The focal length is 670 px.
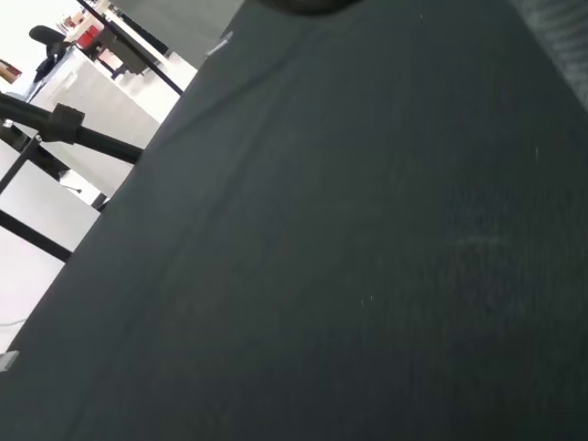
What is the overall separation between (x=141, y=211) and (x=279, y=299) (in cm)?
29.8

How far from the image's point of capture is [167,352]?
350 mm

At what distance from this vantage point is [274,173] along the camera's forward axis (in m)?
0.407

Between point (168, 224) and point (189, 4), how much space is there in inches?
67.96

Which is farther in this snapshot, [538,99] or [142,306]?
[142,306]

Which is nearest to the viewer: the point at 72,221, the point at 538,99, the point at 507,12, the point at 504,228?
the point at 504,228

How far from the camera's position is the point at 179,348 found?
0.344m

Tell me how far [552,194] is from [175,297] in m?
0.237

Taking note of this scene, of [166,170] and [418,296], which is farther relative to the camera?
[166,170]

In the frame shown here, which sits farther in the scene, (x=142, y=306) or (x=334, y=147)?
(x=142, y=306)

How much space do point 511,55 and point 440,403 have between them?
167 millimetres

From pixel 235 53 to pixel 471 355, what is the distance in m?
0.559

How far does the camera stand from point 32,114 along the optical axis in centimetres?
73.3

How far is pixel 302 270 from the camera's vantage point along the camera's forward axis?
30.3 cm

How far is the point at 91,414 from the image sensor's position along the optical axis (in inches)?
14.56

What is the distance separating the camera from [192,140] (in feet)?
1.976

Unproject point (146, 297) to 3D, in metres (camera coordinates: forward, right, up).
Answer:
(0.426, -0.092, -0.049)

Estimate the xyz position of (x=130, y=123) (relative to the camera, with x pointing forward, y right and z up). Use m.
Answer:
(2.737, -0.654, 0.387)

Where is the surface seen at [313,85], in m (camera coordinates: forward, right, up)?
(0.459, 0.013, 0.091)

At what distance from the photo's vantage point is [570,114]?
0.781 ft

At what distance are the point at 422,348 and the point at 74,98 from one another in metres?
2.604

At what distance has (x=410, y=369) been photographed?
21.3 cm

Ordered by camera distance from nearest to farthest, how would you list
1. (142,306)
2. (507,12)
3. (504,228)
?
(504,228), (507,12), (142,306)
